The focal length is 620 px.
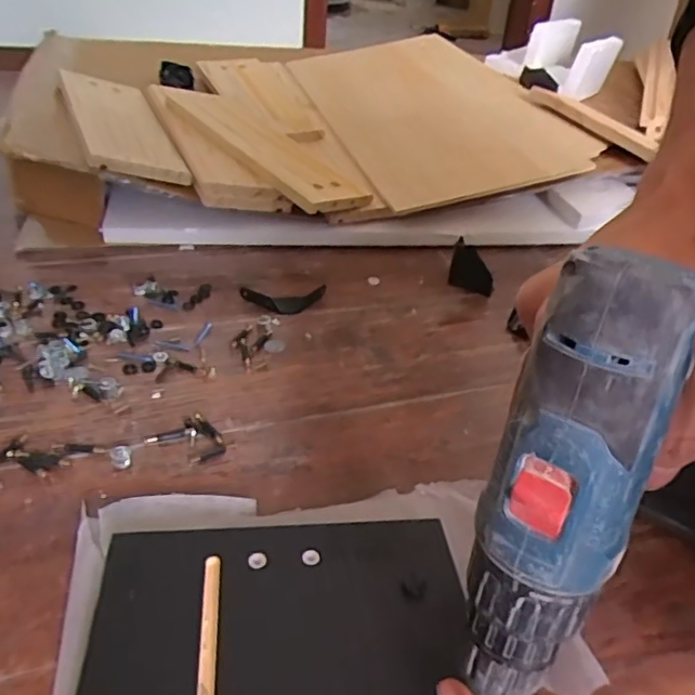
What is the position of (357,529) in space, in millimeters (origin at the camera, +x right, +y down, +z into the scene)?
(7, 118, 401)

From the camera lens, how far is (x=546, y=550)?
206 millimetres

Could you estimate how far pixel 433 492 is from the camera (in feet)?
1.525

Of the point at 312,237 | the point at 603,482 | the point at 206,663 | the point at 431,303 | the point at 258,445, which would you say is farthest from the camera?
the point at 312,237

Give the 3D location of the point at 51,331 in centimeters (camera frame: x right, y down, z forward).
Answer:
(-28.2, -1.5, 59.2)

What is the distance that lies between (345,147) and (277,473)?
55.9cm

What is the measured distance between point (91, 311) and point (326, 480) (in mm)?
318

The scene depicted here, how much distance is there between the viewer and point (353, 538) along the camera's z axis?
396 millimetres

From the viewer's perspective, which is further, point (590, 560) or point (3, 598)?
point (3, 598)

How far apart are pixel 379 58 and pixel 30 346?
81.0 centimetres

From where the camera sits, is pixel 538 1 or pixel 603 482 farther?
pixel 538 1

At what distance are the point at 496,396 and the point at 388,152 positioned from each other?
44.8 centimetres

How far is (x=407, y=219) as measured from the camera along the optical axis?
806 millimetres

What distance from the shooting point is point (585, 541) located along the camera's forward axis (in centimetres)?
20.3

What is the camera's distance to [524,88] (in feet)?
3.521

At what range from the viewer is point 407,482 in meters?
0.474

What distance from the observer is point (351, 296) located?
70.5 cm

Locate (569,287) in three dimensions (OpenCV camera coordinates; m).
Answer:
(0.068, -0.018, 0.191)

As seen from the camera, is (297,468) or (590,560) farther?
(297,468)

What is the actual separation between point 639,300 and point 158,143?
74.9 cm

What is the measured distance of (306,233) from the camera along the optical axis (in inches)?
30.93

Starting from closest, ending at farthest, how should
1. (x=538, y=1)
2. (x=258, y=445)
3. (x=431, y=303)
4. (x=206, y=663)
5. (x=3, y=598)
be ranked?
1. (x=206, y=663)
2. (x=3, y=598)
3. (x=258, y=445)
4. (x=431, y=303)
5. (x=538, y=1)

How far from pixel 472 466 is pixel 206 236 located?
17.51 inches
